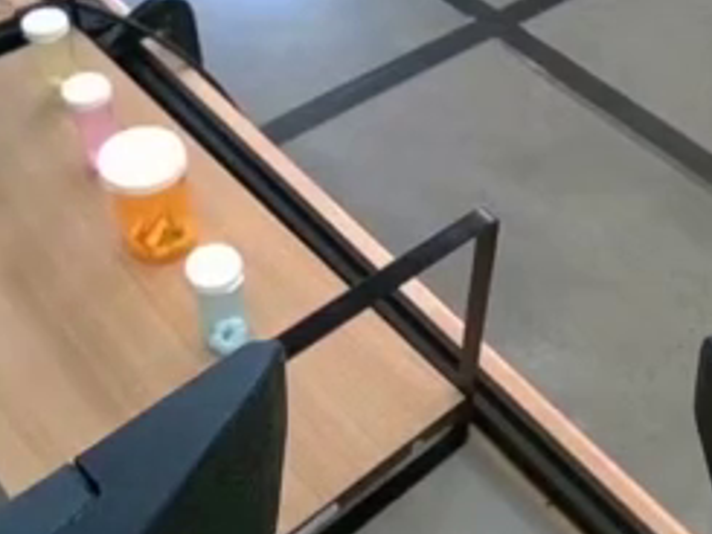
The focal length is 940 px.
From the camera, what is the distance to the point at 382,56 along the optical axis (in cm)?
206.3

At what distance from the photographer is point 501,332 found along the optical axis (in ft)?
5.144

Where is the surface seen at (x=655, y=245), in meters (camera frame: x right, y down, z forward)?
(0.544, -0.040, 1.686)

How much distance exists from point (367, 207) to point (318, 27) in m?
0.578

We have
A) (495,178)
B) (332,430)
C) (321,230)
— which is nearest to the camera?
(332,430)

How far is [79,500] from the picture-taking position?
6.9 cm

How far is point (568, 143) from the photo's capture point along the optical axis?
1.868 m

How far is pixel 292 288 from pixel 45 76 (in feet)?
0.828

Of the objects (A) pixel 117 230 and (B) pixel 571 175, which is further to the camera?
(B) pixel 571 175

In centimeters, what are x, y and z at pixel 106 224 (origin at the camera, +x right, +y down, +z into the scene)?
(-14.1, -2.4, 55.2)

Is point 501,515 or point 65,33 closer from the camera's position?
point 501,515

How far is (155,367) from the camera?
488 millimetres

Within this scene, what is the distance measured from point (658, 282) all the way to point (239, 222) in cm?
123.3

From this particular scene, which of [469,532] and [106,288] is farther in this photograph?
[106,288]

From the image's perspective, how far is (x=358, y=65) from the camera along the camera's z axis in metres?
2.048

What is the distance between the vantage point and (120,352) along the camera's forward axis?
19.52 inches

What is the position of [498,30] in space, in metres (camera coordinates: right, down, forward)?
(0.325, -0.537, 2.121)

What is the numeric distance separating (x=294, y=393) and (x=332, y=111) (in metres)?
1.520

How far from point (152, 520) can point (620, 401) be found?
4.865 feet

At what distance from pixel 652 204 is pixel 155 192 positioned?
4.669 ft

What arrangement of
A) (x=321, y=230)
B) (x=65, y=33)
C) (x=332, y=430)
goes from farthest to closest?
(x=65, y=33)
(x=321, y=230)
(x=332, y=430)

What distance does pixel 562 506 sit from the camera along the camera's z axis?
18.55 inches

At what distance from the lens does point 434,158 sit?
1.848 meters
